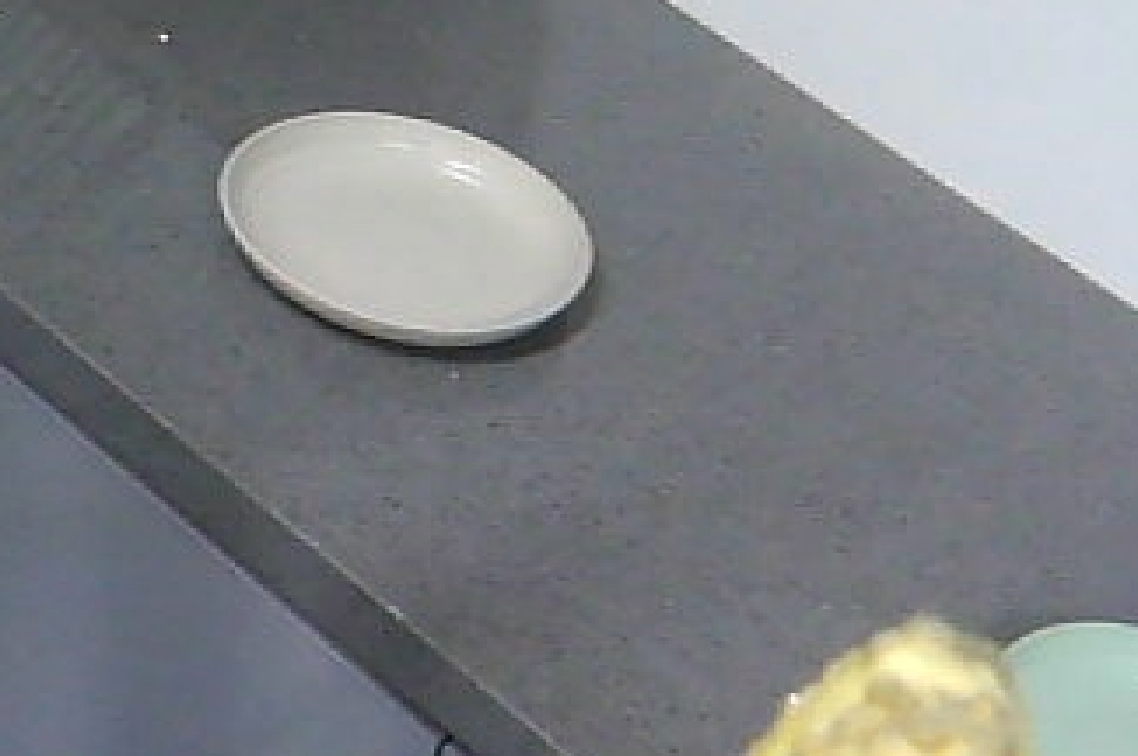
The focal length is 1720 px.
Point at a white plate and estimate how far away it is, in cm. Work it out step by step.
Location: (404, 229)
Edges: (218, 183), (585, 275)
Span in pixels = √((585 − 218)² + (275 − 183)²) = 378 px
Physical span ≈ 19.7 cm
Depth = focal length × physical span / span in pixels = 1720 × 19.7 / 378 = 89.6 cm
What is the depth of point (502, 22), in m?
1.178
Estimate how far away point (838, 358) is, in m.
1.013
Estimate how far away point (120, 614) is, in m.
0.911
